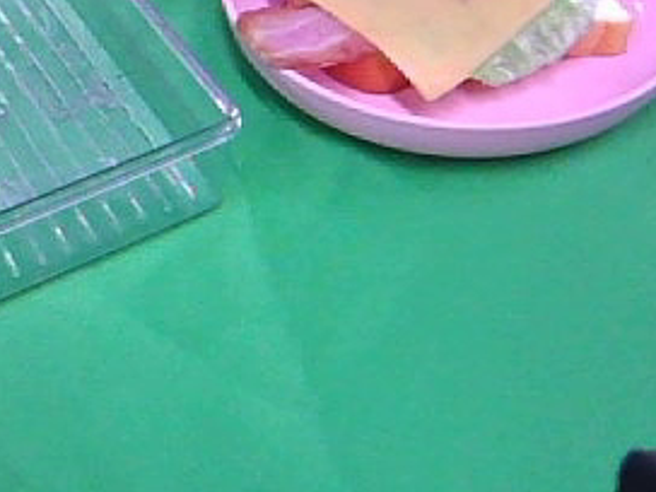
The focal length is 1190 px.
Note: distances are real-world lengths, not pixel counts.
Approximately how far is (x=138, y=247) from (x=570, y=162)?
18.0 centimetres

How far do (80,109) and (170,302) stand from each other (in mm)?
110

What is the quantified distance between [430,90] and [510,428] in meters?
0.14

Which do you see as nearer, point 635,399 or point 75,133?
point 635,399

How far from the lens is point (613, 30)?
1.724ft

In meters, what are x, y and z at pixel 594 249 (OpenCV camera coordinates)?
(0.101, 0.001, 0.470)

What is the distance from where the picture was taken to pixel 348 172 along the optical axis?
0.49 metres

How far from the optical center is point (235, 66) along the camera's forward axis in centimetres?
52.4

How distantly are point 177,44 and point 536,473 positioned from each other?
20.6 centimetres

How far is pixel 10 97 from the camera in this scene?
503mm

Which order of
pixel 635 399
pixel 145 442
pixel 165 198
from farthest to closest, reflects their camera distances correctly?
pixel 165 198 → pixel 635 399 → pixel 145 442

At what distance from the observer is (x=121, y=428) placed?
0.40 metres

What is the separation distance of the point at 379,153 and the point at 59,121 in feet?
0.45

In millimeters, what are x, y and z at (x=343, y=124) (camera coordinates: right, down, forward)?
(6, -49, 485)

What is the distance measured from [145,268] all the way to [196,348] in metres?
0.04

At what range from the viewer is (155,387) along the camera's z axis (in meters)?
0.41

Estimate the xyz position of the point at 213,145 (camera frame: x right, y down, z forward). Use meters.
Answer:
(-0.042, -0.037, 0.434)

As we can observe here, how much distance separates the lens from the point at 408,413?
41.6 cm

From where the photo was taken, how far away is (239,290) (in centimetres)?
44.5

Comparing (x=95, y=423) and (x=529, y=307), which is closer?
(x=95, y=423)

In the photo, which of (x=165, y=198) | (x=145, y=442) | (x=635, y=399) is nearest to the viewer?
(x=145, y=442)

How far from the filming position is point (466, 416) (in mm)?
418
